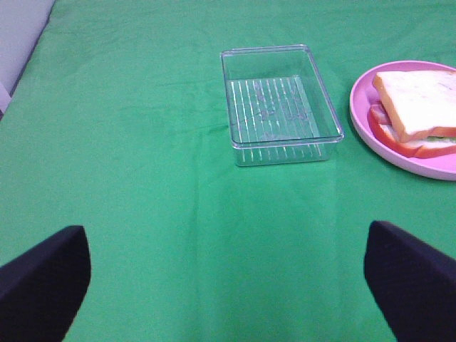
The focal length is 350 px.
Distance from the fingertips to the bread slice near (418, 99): 43.8 cm.
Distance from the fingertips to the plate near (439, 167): 40.9 cm.
